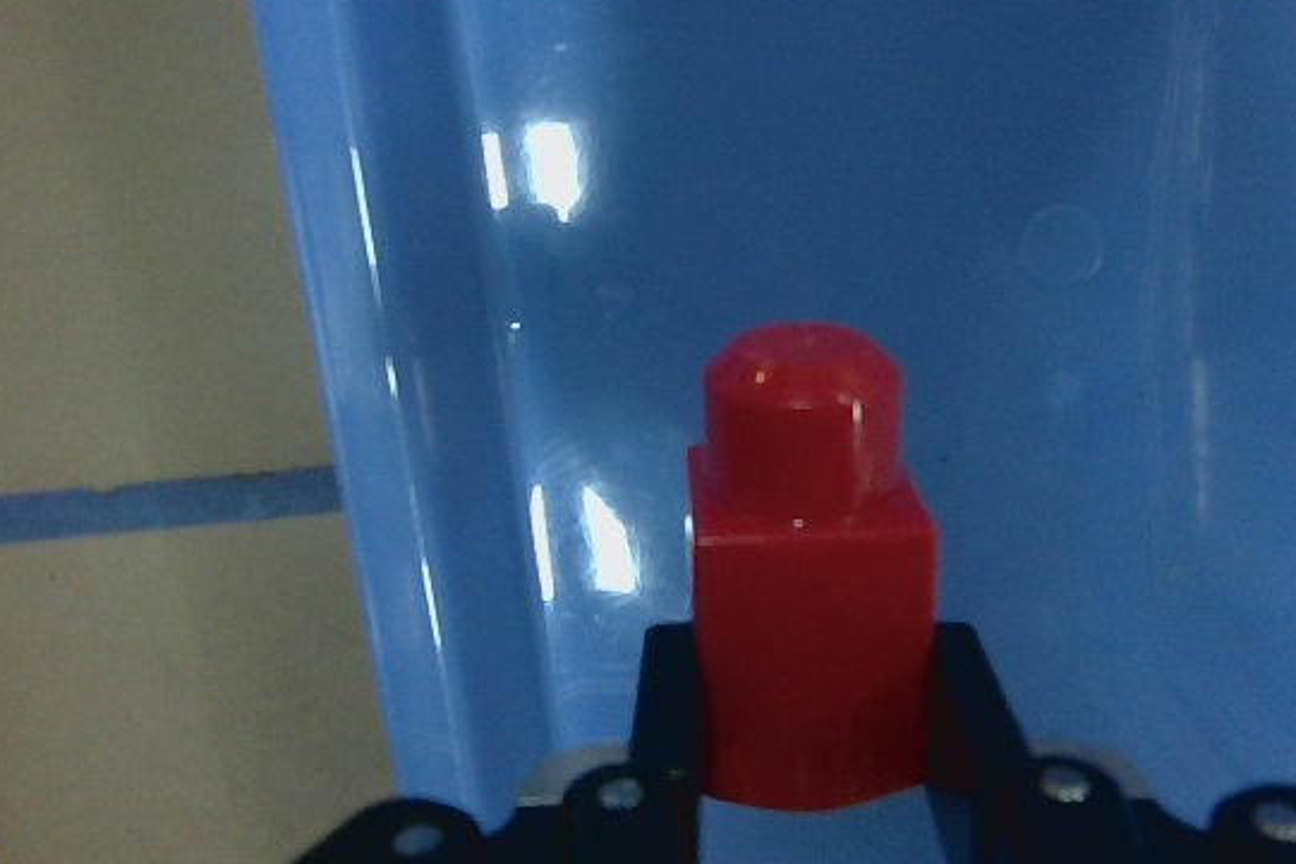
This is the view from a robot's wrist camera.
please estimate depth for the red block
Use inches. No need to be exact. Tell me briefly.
About 5in from the camera.
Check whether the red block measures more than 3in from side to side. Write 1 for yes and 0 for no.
0
